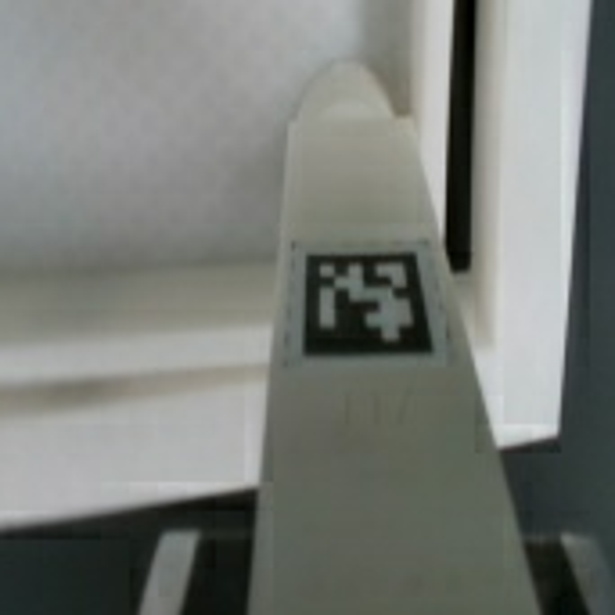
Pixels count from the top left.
Q: The spot at (x=519, y=19) or the spot at (x=454, y=167): which one is nearer the camera?
A: The spot at (x=519, y=19)
Q: Estimate depth: the spot at (x=314, y=5). Give it in m. No need to be exact.
A: 0.16 metres
Q: Tell me the distance from the camera to the spot at (x=282, y=8). Give it in m. No need to be exact.
A: 0.16 metres
Q: In three-dimensional space, how far apart are the spot at (x=314, y=5) and the spot at (x=422, y=106)? Give it in m. No need to be exact.
A: 0.03 metres
Q: I need the actual distance from the spot at (x=519, y=19) to the spot at (x=282, y=8), not the on-screen one. Give it in m. No need to be exact.
A: 0.07 metres
Q: In this picture, how far from the camera is the spot at (x=188, y=260)? Give it in m. No need to be exact.
A: 0.18 metres
Q: How far back from the lens is the spot at (x=516, y=253)? Give it in m. No need to be exact.
A: 0.15 metres
Q: Quick one: depth of the spot at (x=422, y=106)? Give it in m. No need to be exact.
A: 0.16 metres
